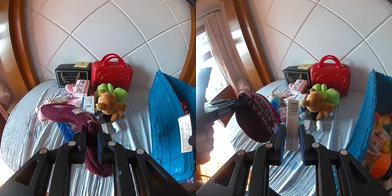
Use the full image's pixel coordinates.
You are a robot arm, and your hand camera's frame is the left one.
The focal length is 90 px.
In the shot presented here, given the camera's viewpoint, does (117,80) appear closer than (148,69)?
Yes

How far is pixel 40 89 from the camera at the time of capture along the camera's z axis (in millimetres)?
744

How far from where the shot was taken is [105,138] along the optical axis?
78 millimetres

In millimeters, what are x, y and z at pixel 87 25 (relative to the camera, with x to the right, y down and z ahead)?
(-64, -537, 528)

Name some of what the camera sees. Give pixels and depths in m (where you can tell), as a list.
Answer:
- white padded headboard [106, 30]: 0.546 m
- brown teddy bear [109, 105]: 0.466 m
- striped bed sheet [28, 132]: 0.427 m
- white bottle [116, 127]: 0.485 m
- black box [71, 75]: 0.675 m
- green plush [112, 90]

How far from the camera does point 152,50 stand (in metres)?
0.588

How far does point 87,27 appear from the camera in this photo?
541mm

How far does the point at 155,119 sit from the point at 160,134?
94 millimetres

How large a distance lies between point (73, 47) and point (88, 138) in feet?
2.444

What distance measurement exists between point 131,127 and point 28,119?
685mm

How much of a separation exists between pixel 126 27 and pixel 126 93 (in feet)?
1.585

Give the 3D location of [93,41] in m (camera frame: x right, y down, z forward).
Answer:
(-0.024, -0.428, 0.618)

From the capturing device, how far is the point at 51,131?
0.465m

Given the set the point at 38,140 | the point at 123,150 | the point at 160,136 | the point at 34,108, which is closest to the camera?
the point at 123,150

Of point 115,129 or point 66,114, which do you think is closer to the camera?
point 66,114

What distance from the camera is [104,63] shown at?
578 mm

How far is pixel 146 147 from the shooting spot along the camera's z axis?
16.34 inches

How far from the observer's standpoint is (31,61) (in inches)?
26.68
